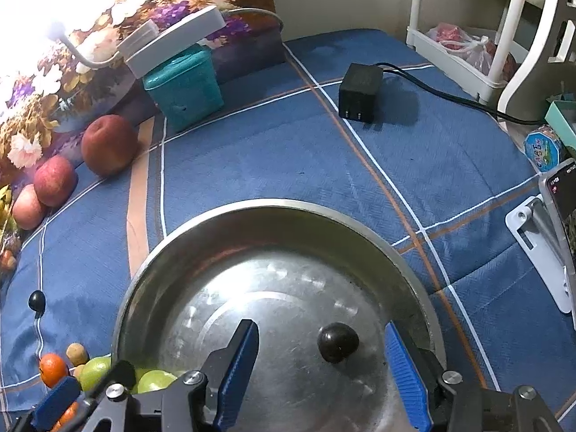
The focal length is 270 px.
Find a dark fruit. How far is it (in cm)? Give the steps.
Position in the image: (338, 339)
Edges: (319, 351), (355, 332)
Size in pixels = sqrt((355 - 319)^2 + (351 - 332)^2) = 41 px
Actual size: about 2.6 cm
Distance = focal length * actual size / size in pixels = 270 * 2.6 / 41 = 17.1 cm
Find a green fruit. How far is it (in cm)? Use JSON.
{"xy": [99, 366], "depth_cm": 15.5}
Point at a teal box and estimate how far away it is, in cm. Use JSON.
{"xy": [183, 88], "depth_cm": 23.2}
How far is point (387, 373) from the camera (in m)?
0.17
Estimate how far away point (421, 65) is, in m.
0.31
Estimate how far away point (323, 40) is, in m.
0.35
